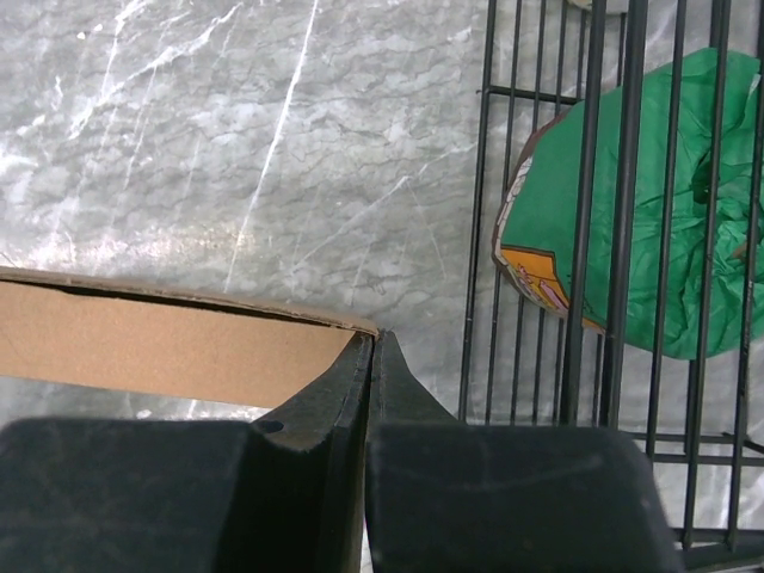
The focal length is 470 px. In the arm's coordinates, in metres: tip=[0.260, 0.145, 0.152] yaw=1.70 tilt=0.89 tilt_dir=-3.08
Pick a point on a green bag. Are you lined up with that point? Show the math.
Green bag: at (537, 217)
Where the gripper would land if lowered vertically: (367, 316)
Gap right in the image ≈ 0.079 m
Gap up in the image ≈ 0.050 m
Image right, in the arm's axes = (cos(yaw), sin(yaw)) = (cos(1.70), sin(1.70)) = (-0.129, 0.992)
Image up, in the arm's axes = (-sin(yaw), cos(yaw)) = (-0.992, -0.129)
Move = gap right · image right + gap up · image up = 0.079 · (-0.129, 0.992) + 0.050 · (-0.992, -0.129) = (-0.060, 0.072) m
Goal = tip + move = (0.260, 0.145) + (-0.060, 0.072) = (0.200, 0.217) m
Length of the move = √((-0.060)² + 0.072²) = 0.094 m
Lined up (within 0.02 m)? 0.094 ≥ 0.02, so no
